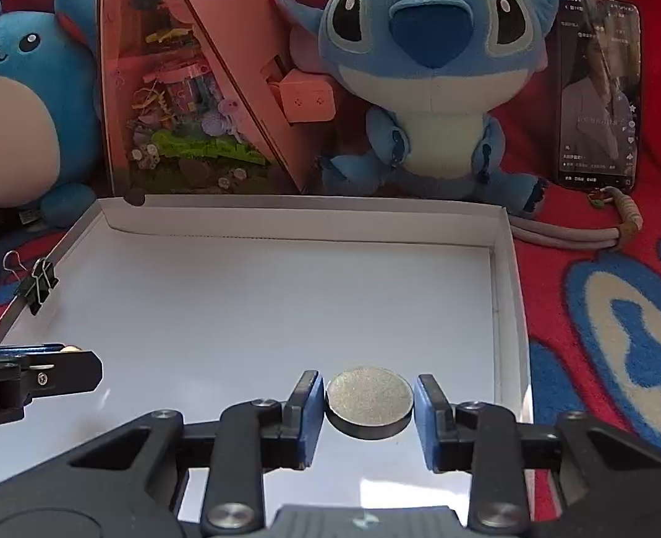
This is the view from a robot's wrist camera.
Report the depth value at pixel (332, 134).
33.4 cm
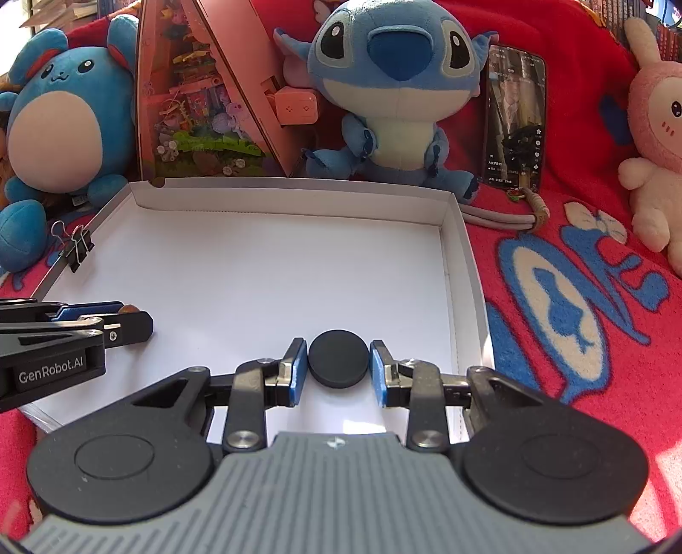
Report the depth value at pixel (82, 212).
28.9 cm
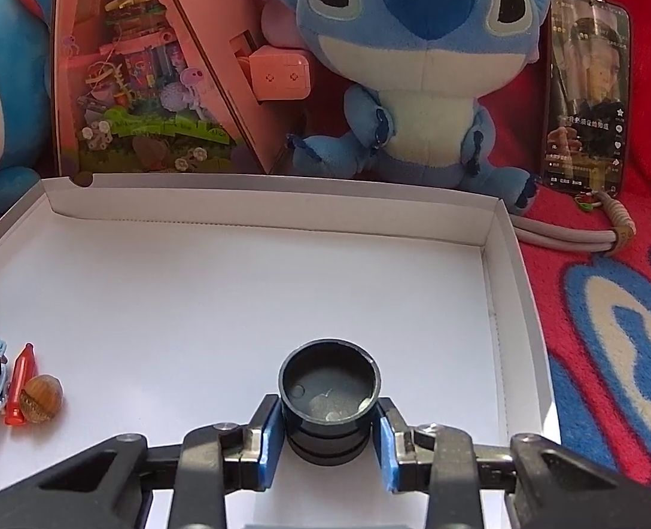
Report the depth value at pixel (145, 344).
19.5 cm
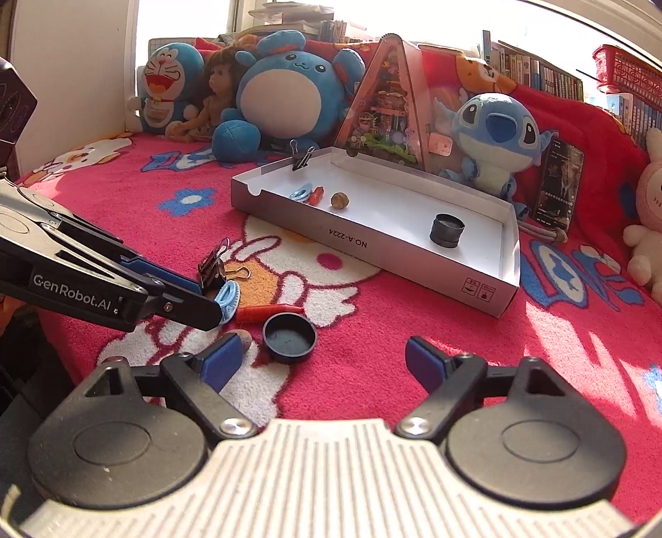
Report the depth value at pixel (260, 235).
29.2 cm
